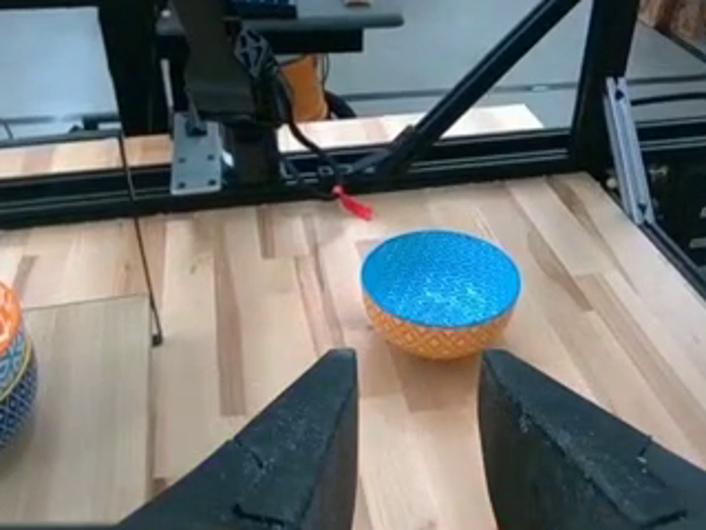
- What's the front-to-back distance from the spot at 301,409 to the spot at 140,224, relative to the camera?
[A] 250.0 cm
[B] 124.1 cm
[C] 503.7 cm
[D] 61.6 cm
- [D] 61.6 cm
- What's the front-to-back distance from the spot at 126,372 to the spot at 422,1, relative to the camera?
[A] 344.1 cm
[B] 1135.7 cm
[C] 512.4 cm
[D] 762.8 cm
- [A] 344.1 cm
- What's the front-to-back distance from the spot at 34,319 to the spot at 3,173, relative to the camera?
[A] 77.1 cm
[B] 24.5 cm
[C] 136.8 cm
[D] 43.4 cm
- [B] 24.5 cm
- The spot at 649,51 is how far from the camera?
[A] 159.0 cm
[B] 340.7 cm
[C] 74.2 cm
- [B] 340.7 cm
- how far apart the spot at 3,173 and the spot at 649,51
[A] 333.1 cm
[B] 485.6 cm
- [A] 333.1 cm
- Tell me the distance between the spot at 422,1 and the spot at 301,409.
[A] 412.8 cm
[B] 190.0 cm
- [A] 412.8 cm
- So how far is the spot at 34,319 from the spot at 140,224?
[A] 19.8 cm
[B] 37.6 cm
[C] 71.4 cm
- [A] 19.8 cm
